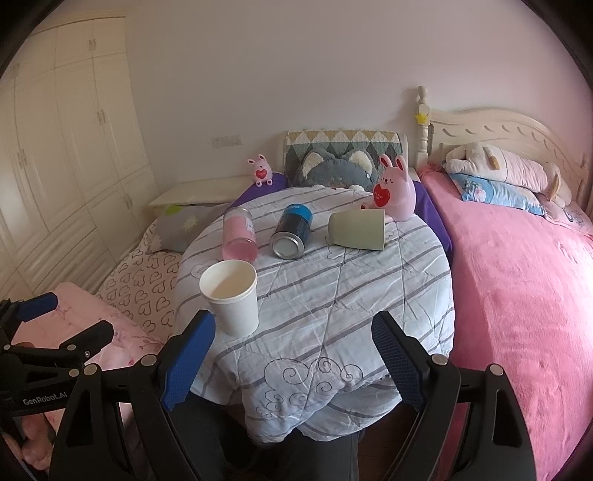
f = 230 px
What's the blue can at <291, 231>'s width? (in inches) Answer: 2.3
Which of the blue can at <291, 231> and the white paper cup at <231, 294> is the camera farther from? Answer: blue can
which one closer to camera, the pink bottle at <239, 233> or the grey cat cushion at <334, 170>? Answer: pink bottle
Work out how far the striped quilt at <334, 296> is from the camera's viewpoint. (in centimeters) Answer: 33.4
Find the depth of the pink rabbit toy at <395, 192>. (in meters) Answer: 0.439
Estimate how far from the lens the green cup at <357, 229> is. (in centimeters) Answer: 38.5
